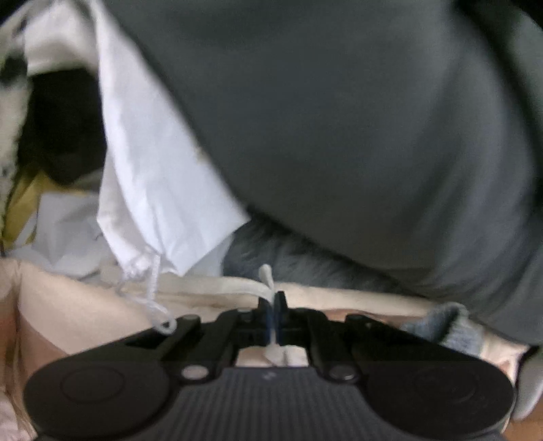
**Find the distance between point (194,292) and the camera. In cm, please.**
15.9 cm.

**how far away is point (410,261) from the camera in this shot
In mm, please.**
159 mm.

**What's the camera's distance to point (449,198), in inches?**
4.4 in.

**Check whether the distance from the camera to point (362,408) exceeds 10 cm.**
Nope.

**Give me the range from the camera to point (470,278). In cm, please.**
17.7 cm.

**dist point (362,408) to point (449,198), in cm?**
12.0 cm.

